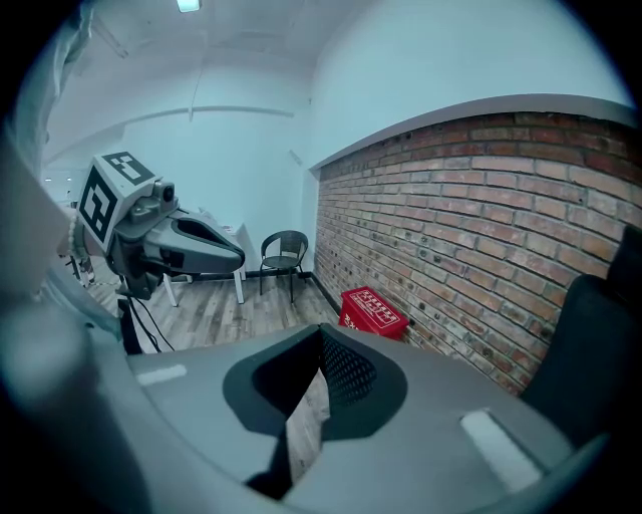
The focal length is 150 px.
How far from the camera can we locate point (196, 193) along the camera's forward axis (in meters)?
1.419

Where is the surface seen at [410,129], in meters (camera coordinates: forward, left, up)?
(0.541, -0.420, 0.575)

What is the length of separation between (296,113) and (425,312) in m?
2.291

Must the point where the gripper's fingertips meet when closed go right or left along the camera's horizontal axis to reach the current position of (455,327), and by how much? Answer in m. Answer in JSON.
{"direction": "right", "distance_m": 0.562}

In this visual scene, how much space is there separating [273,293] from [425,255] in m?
1.547

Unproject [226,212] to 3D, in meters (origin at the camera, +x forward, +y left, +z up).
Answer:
(1.598, 1.134, 0.453)

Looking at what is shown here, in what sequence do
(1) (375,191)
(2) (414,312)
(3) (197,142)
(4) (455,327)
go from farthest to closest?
(3) (197,142) → (1) (375,191) → (2) (414,312) → (4) (455,327)

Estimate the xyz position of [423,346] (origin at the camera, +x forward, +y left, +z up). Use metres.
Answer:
(0.596, -0.507, -0.480)

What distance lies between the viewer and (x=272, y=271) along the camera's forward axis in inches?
79.54

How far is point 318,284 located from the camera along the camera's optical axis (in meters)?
1.878

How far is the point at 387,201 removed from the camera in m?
0.821

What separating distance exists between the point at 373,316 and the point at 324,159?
1288 millimetres

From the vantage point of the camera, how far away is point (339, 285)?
4.616ft

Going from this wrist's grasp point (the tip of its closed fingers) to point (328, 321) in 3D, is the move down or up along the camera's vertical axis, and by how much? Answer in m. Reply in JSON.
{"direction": "down", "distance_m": 0.612}

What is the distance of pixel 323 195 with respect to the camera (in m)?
1.653

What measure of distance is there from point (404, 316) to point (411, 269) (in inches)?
10.43

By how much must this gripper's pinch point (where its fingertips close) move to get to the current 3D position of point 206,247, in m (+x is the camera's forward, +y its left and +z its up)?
(0.028, 0.113, 0.056)

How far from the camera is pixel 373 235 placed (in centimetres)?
95.3

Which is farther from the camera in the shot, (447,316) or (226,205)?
(226,205)

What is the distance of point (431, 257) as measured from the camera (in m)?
0.590

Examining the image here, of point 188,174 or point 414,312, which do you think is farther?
point 188,174

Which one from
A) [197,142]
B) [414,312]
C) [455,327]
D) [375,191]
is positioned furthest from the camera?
[197,142]

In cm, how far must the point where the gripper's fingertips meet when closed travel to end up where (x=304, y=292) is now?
172.4

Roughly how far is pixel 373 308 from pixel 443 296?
0.342 meters

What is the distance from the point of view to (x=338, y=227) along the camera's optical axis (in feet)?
4.496

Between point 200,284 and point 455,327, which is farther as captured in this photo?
point 200,284

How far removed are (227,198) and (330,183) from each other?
3.935 ft
